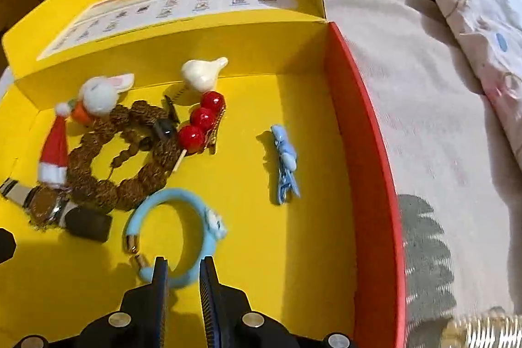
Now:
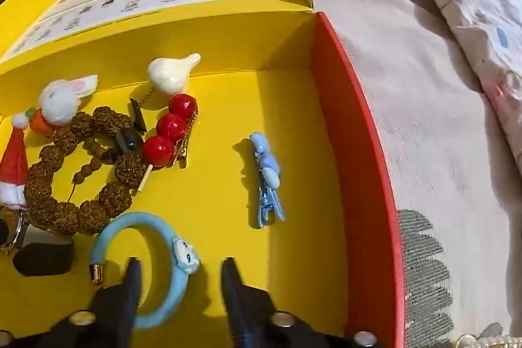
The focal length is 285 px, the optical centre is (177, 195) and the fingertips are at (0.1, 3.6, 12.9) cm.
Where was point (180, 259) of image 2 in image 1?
[211, 226]
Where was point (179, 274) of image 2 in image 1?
[211, 238]
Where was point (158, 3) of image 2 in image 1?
[189, 11]
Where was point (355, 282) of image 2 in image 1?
[362, 253]
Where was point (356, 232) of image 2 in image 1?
[362, 207]
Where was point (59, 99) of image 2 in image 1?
[100, 92]
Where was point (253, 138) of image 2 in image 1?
[273, 129]
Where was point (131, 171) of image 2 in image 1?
[167, 154]
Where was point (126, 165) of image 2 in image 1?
[164, 148]
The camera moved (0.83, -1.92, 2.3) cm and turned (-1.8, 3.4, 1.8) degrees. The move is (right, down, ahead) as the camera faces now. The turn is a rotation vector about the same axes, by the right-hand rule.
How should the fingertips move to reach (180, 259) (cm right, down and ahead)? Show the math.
In image 1: (211, 226)
Lens distortion: small
Without the rotation = (211, 226) rotated by (1.8, -3.4, -1.8) degrees = (195, 216)
Parallax in y = 216 − 259 = -43 px
Pixels from centre = 216 − 195 = 21 px
Depth = (focal length × move down − pixels from centre × move ahead) / parallax = (285 × (-1.92) − 21 × 2.3) / (-43) = (-547.2 − 48.3) / (-43) = -595.5 / (-43) = 13.8 cm
Right of the camera = (x − centre x) × depth / focal length = (180 − 177) × 13.8 / 285 = 0.1 cm
Down from the camera = (y − centre y) × depth / focal length = (259 − 195) × 13.8 / 285 = 3.1 cm
From the fingertips = (right, down, depth) − fingertips = (0.1, 3.1, 13.8) − (0.1, 3.6, 12.9) = (0.0, -0.5, 0.9) cm
Between the fingers? maybe
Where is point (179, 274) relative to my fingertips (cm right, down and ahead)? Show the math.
In image 1: (211, 238)
Lens distortion: small
Without the rotation = (211, 238) rotated by (1.8, -3.4, -1.8) degrees = (195, 228)
Parallax in y = 228 − 274 = -46 px
Pixels from centre = 228 − 195 = 33 px
Depth = (focal length × move down − pixels from centre × move ahead) / parallax = (285 × (-1.92) − 33 × 2.3) / (-46) = (-547.2 − 75.9) / (-46) = -623.1 / (-46) = 13.5 cm
Right of the camera = (x − centre x) × depth / focal length = (179 − 177) × 13.5 / 285 = 0.1 cm
Down from the camera = (y − centre y) × depth / focal length = (274 − 195) × 13.5 / 285 = 3.7 cm
From the fingertips = (right, down, depth) − fingertips = (0.1, 3.7, 13.5) − (0.1, 3.6, 12.9) = (0.0, 0.1, 0.6) cm
Between the fingers? maybe
